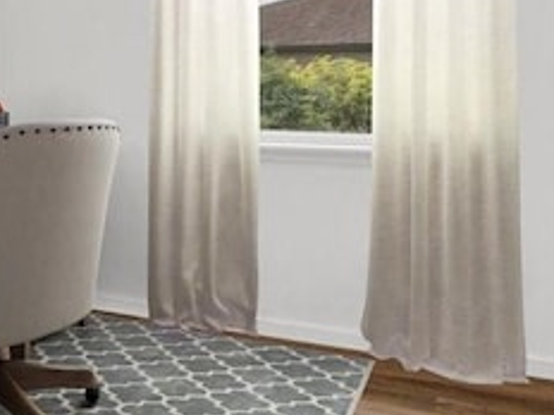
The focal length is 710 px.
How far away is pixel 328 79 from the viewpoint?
312cm

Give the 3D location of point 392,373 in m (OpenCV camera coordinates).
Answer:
(0.39, 0.59, 2.86)

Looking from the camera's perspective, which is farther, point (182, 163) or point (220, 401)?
point (182, 163)

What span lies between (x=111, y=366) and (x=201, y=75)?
1212 millimetres

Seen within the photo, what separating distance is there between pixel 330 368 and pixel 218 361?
16.3 inches

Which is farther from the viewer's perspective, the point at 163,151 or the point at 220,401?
the point at 163,151

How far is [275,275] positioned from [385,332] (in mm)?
506

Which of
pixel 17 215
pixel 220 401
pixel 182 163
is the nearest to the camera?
pixel 17 215

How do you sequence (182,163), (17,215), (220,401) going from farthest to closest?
(182,163)
(220,401)
(17,215)

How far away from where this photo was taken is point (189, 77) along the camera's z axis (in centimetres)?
296

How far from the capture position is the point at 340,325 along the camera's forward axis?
3114 millimetres

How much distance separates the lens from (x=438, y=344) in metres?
2.83

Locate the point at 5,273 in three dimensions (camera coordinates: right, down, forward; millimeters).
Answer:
(-705, 173, 1800)

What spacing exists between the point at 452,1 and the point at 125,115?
4.84 ft

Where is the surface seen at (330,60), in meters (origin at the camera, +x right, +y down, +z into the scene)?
(0.22, -0.64, 3.10)

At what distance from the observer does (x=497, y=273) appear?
275 centimetres

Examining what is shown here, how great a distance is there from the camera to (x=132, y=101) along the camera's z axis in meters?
3.20

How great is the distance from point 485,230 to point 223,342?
1094mm

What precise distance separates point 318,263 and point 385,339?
40 cm

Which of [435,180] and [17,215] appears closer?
[17,215]

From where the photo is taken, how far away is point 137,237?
10.9 ft

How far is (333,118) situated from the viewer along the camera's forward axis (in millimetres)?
3129

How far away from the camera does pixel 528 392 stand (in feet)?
9.18
